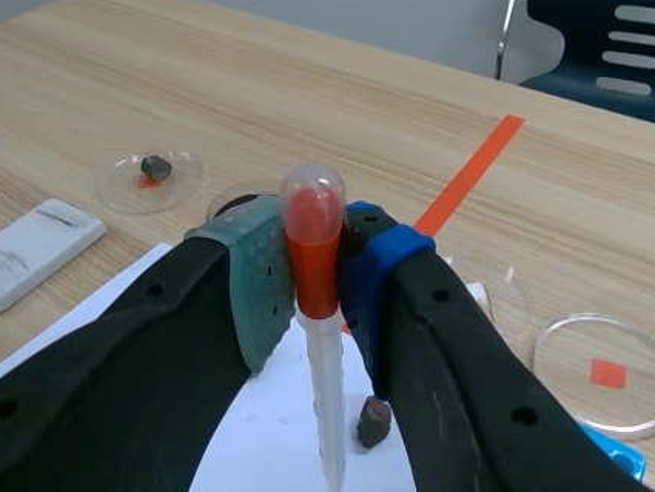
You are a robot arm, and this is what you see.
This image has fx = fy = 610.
**Question:** Please compute the straight-line distance between point x=364, y=67 and point x=403, y=363. (in centimetres) Tell me briefly.
**Answer:** My estimate is 64.0 centimetres.

**Question:** How far does the camera sit from point x=640, y=111? (in centimetres) Tell me briefly.
**Answer:** 112.8 centimetres or so.

**Question:** Say whether point x=549, y=159 sits closer to the lens than point x=403, y=363 does. Reply YES or NO.
**Answer:** NO

**Question:** what is distance of point x=364, y=67 to the camera
(in centimetres) Tell me briefly.
**Answer:** That's 69.0 centimetres.

**Question:** What distance separates point x=356, y=93 from the camera? (in centimetres) Tell me briefly.
**Answer:** 64.6 centimetres or so.

**Question:** Which object lies further away from the lens, point x=313, y=441 or point x=8, y=218? Tell me briefly.
**Answer:** Probably point x=8, y=218.

